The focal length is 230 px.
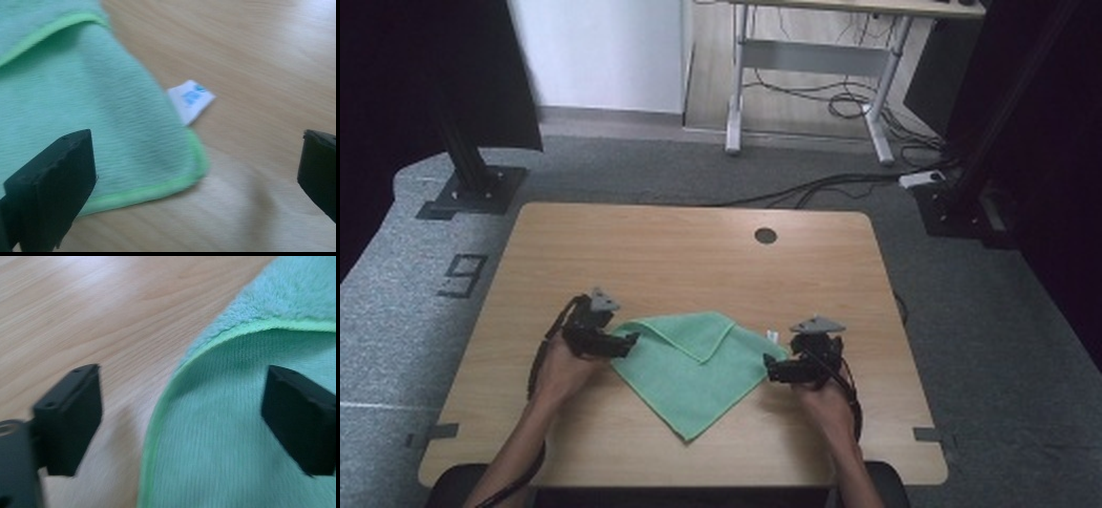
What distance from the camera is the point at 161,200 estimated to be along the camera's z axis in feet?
0.373

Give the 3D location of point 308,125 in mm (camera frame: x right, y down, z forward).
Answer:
(83, 0, 131)

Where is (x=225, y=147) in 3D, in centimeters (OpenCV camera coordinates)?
(3.2, 1.2, 12.6)

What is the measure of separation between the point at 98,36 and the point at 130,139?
8.0cm

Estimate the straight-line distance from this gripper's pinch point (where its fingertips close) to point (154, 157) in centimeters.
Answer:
2.4

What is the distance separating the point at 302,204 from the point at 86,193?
10.2 centimetres

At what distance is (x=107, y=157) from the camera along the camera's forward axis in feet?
0.381

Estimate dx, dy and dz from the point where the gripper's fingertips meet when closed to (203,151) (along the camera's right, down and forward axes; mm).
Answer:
(7, 8, 13)

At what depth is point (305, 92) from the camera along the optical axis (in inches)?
5.59

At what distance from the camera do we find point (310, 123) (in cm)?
13.2

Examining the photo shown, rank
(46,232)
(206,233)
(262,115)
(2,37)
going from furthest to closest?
(2,37)
(262,115)
(206,233)
(46,232)

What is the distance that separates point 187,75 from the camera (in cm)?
14.9

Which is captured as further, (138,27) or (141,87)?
(138,27)

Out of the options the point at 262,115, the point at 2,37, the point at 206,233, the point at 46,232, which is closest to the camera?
the point at 46,232

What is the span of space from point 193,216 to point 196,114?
0.057 m

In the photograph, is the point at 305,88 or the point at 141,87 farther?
the point at 305,88

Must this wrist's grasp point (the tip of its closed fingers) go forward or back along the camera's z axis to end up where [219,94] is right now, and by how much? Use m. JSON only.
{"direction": "forward", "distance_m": 0.030}

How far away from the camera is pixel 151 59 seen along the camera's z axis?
157 millimetres

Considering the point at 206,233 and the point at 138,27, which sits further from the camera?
the point at 138,27

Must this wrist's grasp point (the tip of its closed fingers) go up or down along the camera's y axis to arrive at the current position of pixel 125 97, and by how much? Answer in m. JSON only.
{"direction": "up", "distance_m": 0.022}

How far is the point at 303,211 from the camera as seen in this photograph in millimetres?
110

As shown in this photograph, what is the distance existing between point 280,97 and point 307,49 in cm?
5.0

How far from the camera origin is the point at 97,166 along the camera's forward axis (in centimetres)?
12.0

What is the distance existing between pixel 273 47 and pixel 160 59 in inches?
3.22

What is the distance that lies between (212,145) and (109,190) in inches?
2.33

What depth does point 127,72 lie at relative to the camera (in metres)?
0.129

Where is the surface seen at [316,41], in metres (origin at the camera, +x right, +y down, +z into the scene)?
(0.109, -0.062, 0.163)
